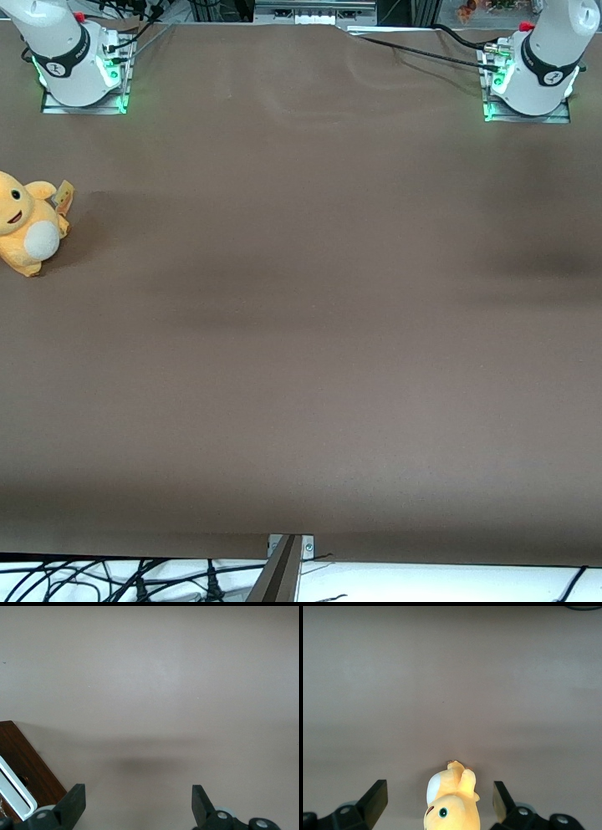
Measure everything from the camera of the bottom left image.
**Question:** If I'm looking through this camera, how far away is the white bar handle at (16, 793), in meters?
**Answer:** The white bar handle at (16, 793) sits about 0.419 m away.

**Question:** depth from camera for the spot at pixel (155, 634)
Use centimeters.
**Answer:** The depth is 52.3 cm.

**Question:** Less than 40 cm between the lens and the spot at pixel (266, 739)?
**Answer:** no

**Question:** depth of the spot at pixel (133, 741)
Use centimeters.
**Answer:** Its depth is about 57.2 cm.

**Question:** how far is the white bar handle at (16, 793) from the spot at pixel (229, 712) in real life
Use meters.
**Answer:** 0.605 m

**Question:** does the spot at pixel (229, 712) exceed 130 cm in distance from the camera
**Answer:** no

